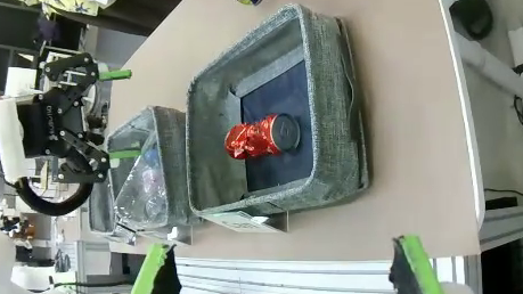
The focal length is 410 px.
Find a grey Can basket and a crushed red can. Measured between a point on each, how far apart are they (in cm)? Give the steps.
Grey Can basket: at (331, 156), depth ≈ 41.9 cm
Crushed red can: at (275, 133), depth ≈ 52.6 cm
Gap across the image ≈ 6.3 cm
Depth gap = 52.6 - 41.9 = 10.7 cm
Total distance = √(gap across the image² + depth gap²) = √(6.3² + 10.7²) = 12.4 cm
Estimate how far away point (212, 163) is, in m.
0.647
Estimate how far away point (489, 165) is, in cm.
104.2
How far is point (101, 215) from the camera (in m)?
1.163
